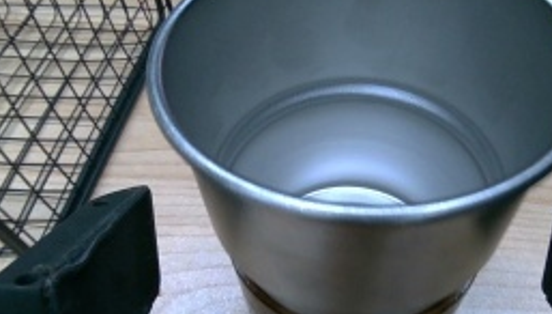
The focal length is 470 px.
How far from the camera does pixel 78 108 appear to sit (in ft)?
0.686

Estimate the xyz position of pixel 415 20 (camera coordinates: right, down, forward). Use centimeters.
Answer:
(3.4, -3.3, 11.5)

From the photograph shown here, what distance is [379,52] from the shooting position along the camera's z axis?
0.125m

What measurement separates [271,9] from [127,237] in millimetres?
64

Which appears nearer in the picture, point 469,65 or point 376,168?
point 469,65

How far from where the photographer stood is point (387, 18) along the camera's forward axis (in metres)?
0.118

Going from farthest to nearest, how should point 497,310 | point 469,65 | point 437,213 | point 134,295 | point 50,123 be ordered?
point 50,123 > point 497,310 > point 469,65 > point 134,295 > point 437,213

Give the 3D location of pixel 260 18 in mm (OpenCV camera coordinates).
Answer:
(-3, -32, 114)

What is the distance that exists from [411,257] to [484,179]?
5.7cm

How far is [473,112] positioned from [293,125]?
0.164 ft

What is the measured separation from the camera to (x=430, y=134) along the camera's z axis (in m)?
0.131

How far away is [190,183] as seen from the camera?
0.576 ft

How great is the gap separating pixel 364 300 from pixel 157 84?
53 millimetres

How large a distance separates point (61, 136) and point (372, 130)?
5.03 inches

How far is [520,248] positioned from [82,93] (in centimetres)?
18.8

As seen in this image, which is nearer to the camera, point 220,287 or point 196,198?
point 220,287

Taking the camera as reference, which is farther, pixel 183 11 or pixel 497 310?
pixel 497 310

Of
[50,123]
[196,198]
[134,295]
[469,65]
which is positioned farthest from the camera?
[50,123]

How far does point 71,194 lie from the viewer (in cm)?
17.3

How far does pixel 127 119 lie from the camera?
202 mm

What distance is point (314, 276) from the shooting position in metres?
0.080

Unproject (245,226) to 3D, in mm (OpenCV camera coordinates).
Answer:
(-5, 11, 76)

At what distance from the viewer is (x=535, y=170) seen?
61 millimetres
